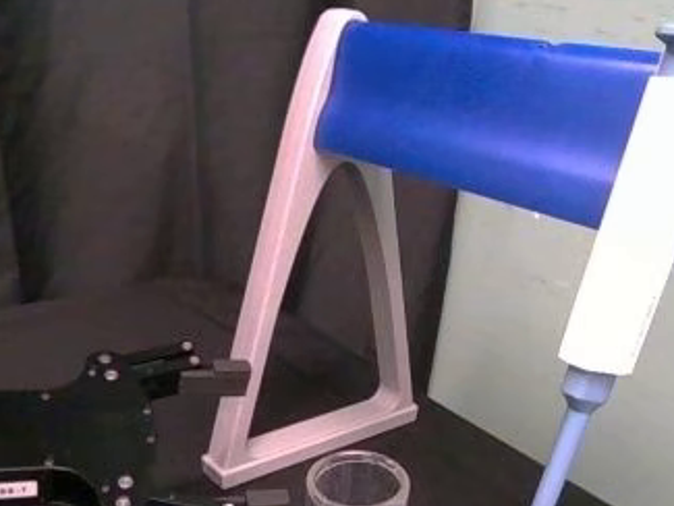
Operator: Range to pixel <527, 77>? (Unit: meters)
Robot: approximately 0.37 m
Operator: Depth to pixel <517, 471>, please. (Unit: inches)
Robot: approximately 21 in
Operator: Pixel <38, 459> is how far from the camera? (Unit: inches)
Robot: approximately 12 in
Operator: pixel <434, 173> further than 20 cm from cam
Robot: yes
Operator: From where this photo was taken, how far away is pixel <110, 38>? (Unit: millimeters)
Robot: approximately 740 mm
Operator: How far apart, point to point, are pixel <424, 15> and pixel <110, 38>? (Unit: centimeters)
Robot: approximately 32 cm
